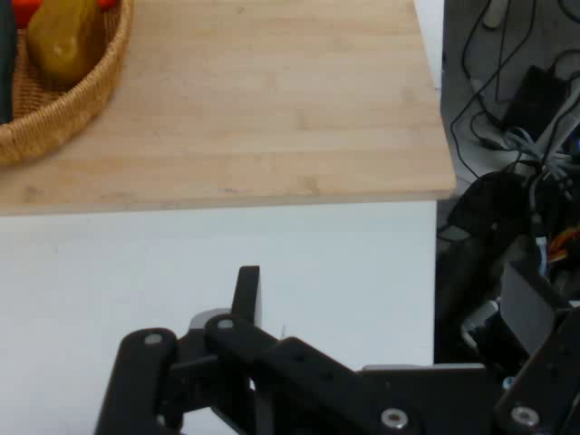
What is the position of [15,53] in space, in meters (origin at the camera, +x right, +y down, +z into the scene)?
(-0.233, -0.139, 0.470)

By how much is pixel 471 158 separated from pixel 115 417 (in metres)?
1.207

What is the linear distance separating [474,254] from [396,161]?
53.7cm

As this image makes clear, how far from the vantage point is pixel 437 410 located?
0.347ft

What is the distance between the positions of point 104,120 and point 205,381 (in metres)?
0.424

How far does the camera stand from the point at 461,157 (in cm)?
121.5

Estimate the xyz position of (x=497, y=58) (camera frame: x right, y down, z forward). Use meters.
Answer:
(0.500, -0.384, 1.340)

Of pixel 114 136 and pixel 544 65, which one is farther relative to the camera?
pixel 544 65

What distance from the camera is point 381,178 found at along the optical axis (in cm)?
50.2

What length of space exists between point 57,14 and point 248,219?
249mm

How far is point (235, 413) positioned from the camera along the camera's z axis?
0.445 feet

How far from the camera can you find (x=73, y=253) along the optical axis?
0.459 metres

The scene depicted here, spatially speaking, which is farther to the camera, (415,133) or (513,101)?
(513,101)

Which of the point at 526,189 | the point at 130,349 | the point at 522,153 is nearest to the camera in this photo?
the point at 130,349

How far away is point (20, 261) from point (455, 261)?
744 millimetres

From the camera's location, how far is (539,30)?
4.537ft

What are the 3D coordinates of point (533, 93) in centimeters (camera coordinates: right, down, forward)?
(53.4, -27.1, 121.8)

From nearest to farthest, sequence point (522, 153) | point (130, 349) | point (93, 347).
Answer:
point (130, 349), point (93, 347), point (522, 153)

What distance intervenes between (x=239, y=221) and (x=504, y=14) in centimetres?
117.1

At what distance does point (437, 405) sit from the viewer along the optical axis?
10.7 cm

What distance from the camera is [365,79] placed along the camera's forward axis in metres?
0.554

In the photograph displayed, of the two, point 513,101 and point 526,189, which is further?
point 513,101

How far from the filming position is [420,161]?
0.514 m
